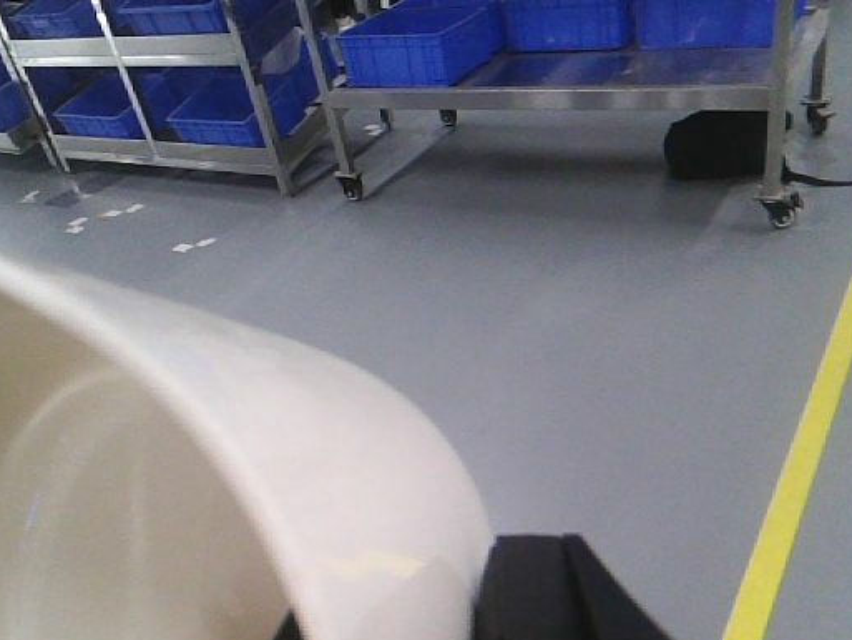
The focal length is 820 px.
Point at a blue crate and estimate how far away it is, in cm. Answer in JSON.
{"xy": [406, 45], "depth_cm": 247.6}
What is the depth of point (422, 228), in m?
2.545
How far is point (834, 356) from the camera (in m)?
1.727
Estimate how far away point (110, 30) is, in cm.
291.1
